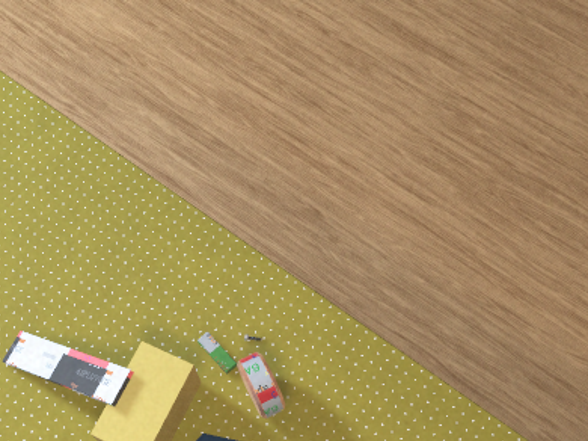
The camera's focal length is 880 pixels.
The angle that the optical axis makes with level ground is 64 deg.
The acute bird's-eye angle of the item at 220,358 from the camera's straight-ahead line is 40 deg.
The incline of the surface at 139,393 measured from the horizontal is 0 deg.
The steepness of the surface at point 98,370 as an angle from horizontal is 25 deg.
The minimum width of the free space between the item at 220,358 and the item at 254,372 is 1.7 cm.
